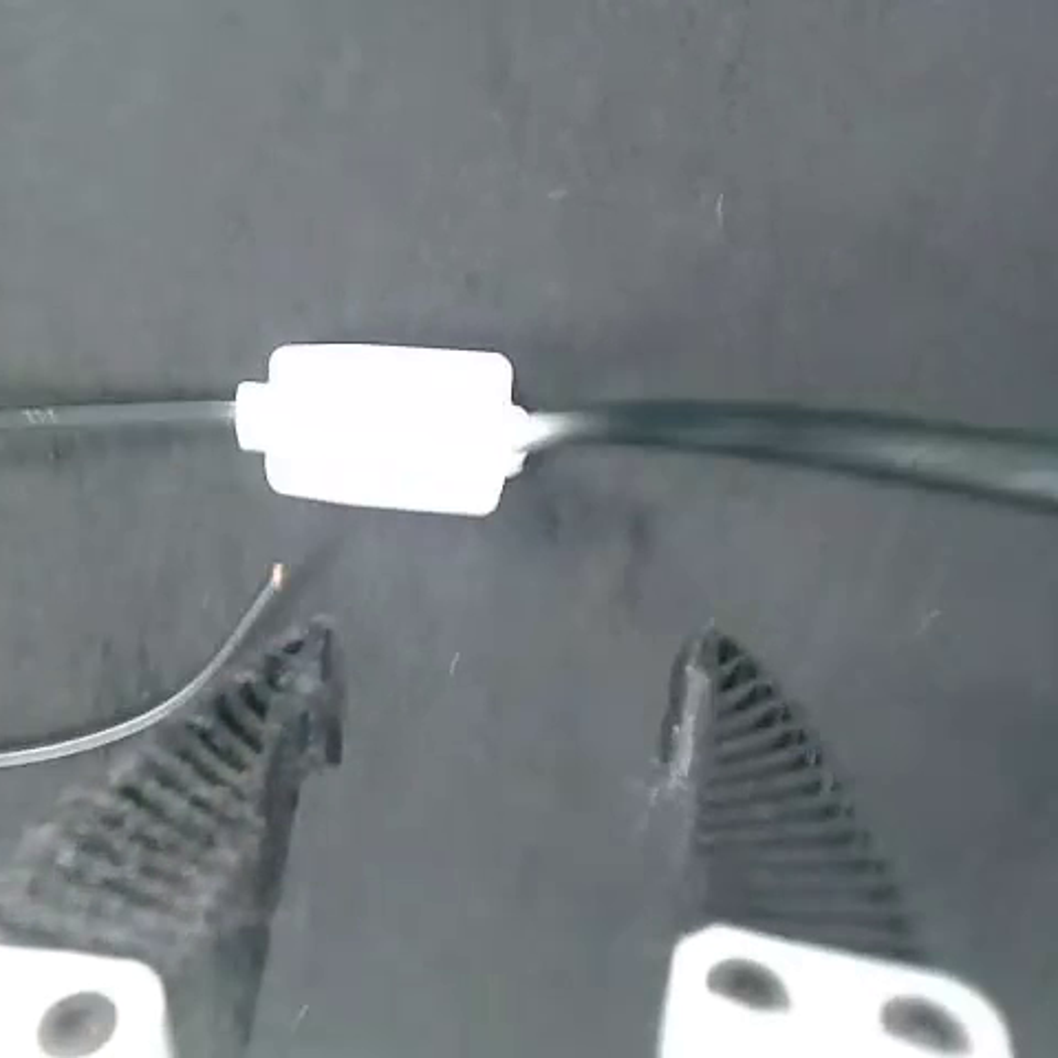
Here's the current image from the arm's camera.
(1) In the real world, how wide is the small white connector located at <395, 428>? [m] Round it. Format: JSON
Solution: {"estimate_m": 0.03}
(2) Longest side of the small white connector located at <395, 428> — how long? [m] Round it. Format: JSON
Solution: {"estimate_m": 0.06}
